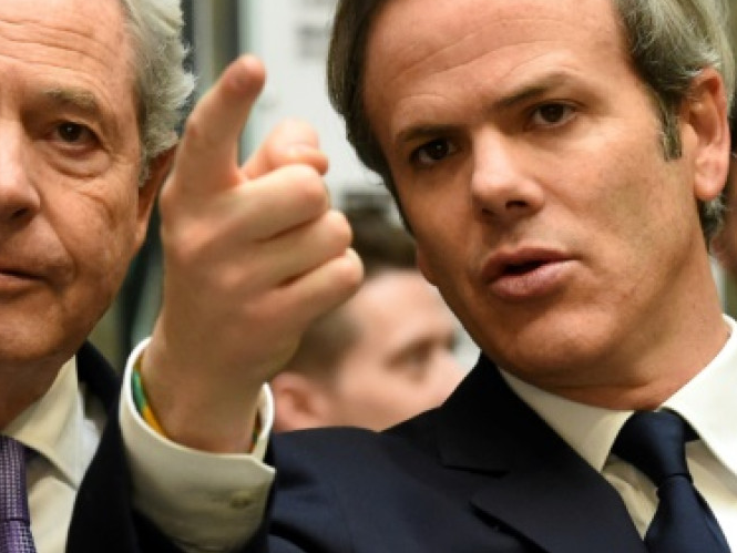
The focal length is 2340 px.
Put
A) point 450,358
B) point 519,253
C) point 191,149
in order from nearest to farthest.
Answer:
point 191,149 < point 519,253 < point 450,358

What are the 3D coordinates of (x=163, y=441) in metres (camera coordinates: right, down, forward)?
(-0.17, 0.14, 1.91)

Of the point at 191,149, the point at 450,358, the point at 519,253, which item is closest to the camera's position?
the point at 191,149

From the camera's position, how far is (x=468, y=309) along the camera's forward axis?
8.24 ft

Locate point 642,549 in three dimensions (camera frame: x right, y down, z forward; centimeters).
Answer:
(27, 27, 237)

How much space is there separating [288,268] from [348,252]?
6 centimetres

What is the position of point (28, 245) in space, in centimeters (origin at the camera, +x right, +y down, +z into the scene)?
(-37, -3, 254)

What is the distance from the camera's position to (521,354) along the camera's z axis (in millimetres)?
2474

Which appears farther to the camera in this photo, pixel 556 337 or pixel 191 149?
pixel 556 337

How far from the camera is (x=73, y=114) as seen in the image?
2.62m

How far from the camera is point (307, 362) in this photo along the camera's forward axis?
4.47m

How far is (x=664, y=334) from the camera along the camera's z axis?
256 centimetres

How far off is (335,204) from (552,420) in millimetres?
2328

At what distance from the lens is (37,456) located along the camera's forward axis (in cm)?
267

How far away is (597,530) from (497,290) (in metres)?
0.27

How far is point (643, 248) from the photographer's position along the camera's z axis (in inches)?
99.1

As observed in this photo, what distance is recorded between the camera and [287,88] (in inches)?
187

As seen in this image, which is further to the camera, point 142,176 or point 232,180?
point 142,176

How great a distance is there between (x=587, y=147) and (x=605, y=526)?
403 mm

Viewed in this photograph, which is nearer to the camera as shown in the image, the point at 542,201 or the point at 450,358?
the point at 542,201

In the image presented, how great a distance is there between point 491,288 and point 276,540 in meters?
0.36

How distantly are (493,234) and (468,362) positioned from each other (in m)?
2.37

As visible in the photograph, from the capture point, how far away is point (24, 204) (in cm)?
254
